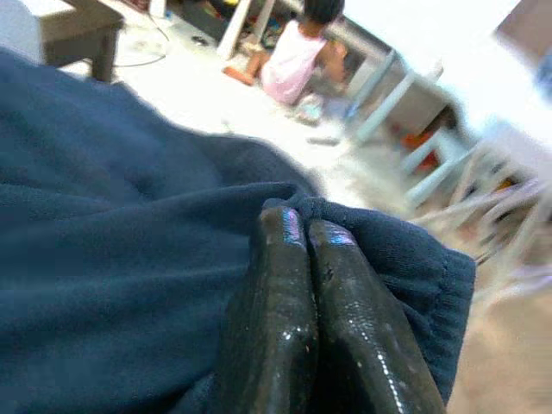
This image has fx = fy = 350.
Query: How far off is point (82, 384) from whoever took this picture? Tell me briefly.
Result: 2.7 inches from the camera.
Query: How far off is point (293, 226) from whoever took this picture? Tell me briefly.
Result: 3.0 inches from the camera.
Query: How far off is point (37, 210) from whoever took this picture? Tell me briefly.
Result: 3.6 inches from the camera.
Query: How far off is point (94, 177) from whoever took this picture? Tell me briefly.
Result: 4.3 inches from the camera.
